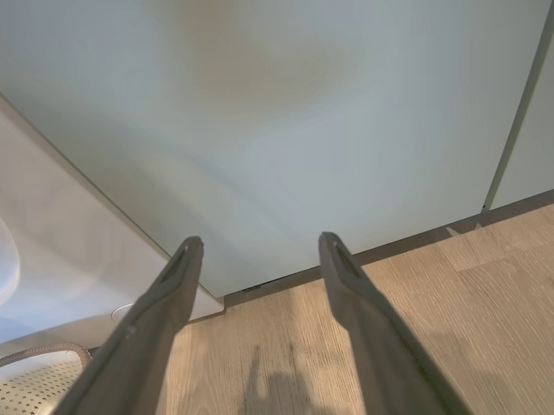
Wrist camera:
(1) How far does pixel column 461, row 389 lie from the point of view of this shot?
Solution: 36.3 centimeters
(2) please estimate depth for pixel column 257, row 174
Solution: 28.3 centimeters
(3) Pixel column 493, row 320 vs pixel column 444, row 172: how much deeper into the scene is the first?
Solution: 6.4 centimeters
